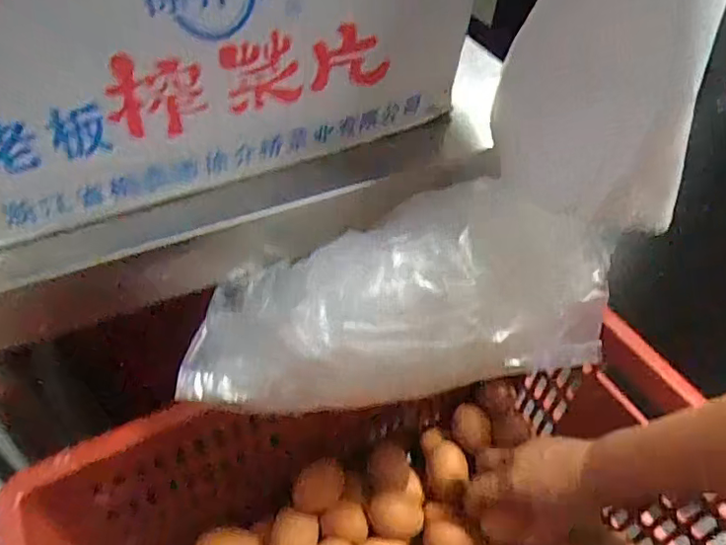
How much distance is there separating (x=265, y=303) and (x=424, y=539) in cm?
30.5

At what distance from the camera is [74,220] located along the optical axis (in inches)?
13.35

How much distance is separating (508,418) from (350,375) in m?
0.327

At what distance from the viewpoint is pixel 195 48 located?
0.305 m

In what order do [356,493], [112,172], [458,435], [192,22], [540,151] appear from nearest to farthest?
1. [192,22]
2. [112,172]
3. [540,151]
4. [356,493]
5. [458,435]

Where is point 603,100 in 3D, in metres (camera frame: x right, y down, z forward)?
(0.141, -0.101, 0.339)

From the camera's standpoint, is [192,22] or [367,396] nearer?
[192,22]

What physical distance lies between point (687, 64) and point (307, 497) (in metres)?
0.462

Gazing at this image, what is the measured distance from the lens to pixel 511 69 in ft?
1.177

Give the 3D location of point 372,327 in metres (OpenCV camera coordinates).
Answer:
(0.006, 0.033, 0.346)

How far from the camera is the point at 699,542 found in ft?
1.553

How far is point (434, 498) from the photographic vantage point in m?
0.591

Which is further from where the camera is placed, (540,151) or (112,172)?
(540,151)

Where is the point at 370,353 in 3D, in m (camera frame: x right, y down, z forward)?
(0.005, 0.050, 0.354)

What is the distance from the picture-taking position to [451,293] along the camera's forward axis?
349mm

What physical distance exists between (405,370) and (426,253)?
7.8 centimetres

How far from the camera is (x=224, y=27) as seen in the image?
30.5 centimetres

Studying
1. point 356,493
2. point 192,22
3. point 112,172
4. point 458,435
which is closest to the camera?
point 192,22

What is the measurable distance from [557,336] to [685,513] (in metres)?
0.216

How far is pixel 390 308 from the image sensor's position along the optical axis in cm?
34.6

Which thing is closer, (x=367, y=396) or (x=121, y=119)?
(x=121, y=119)

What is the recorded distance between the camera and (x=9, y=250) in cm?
33.2

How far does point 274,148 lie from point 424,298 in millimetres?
139
